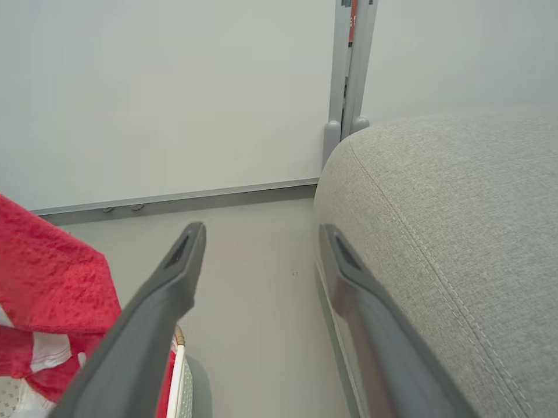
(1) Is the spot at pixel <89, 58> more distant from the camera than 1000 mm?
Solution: No
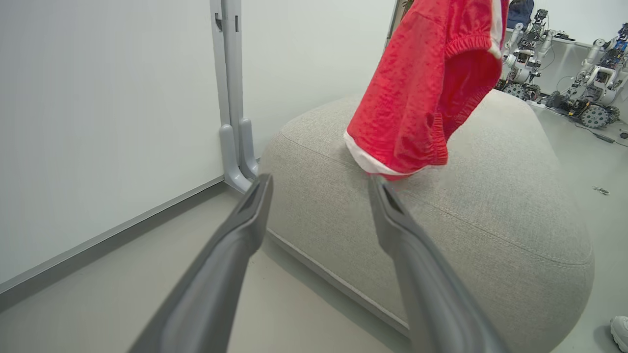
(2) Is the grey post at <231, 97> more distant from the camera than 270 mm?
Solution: Yes
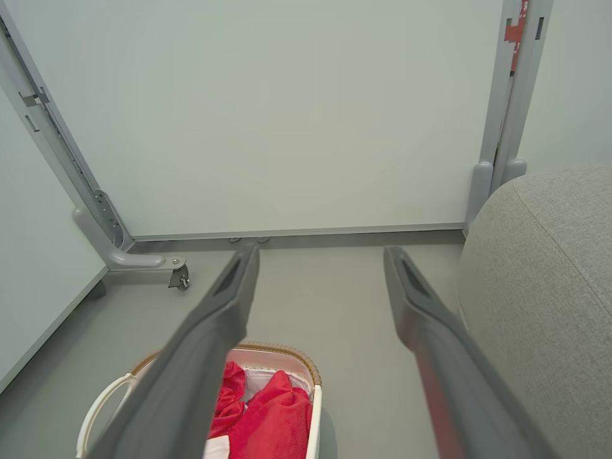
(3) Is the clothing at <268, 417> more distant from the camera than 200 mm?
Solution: Yes
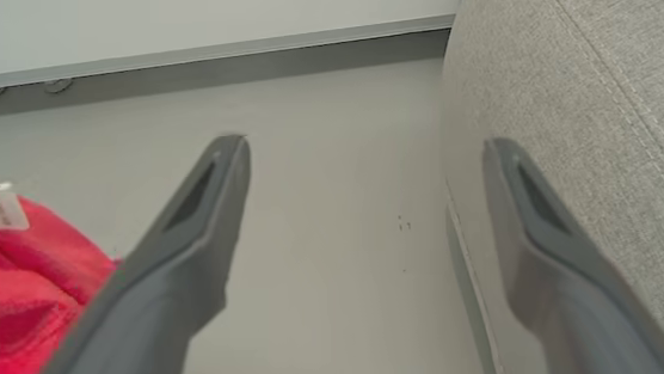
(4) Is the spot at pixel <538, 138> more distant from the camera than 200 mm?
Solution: Yes
